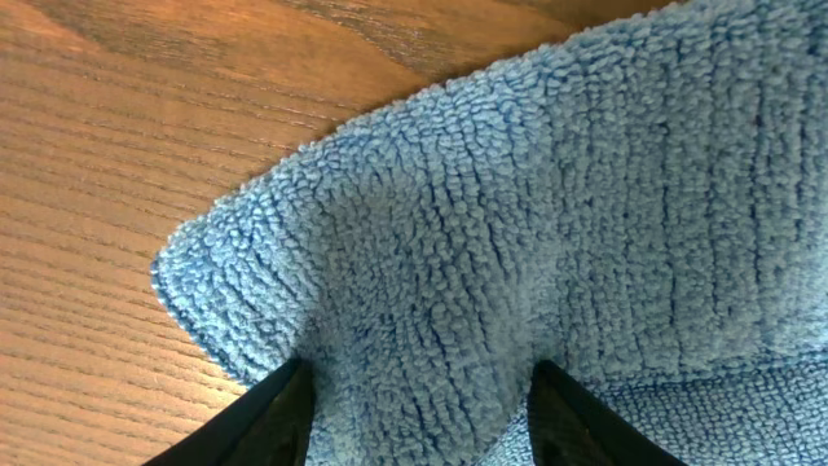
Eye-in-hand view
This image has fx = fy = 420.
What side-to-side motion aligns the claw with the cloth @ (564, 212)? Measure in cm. right by 3.0
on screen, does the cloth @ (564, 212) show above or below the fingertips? above
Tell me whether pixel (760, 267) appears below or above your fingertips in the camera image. above
